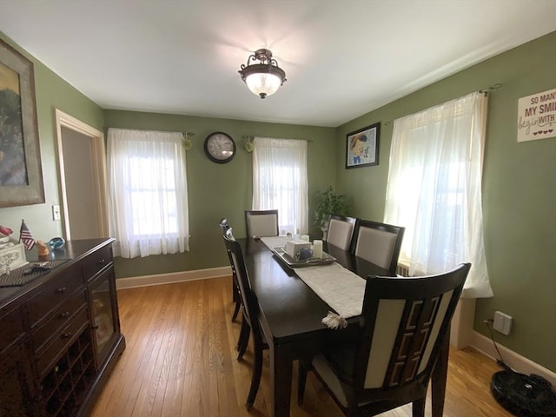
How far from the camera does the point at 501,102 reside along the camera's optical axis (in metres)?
1.76

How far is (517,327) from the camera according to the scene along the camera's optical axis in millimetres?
1709

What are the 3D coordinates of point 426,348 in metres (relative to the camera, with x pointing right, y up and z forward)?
(0.63, -0.60, 0.98)

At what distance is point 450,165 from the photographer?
2.04 meters

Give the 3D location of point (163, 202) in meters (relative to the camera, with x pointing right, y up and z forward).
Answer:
(-1.55, 0.08, 3.12)

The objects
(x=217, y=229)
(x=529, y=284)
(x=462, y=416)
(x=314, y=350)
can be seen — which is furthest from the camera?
(x=217, y=229)

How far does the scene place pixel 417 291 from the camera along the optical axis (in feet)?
2.69

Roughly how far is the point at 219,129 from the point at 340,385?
3215 mm

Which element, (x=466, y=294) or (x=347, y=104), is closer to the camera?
(x=466, y=294)

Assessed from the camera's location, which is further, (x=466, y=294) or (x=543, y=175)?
(x=466, y=294)

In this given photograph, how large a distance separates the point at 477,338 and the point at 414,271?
0.67 meters

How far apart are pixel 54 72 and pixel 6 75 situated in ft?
2.19

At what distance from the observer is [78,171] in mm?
2984

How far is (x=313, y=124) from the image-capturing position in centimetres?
377

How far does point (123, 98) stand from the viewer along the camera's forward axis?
261 centimetres

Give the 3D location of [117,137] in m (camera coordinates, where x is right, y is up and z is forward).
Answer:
(-2.02, 0.89, 2.89)

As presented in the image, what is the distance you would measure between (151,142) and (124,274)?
1.83m

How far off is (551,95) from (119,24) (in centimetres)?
280

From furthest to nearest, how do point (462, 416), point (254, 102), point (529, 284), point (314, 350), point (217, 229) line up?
1. point (217, 229)
2. point (254, 102)
3. point (529, 284)
4. point (462, 416)
5. point (314, 350)

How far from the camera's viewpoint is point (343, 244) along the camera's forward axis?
7.68ft

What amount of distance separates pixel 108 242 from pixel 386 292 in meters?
1.92

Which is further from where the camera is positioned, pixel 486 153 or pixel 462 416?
pixel 486 153

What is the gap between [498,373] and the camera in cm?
161
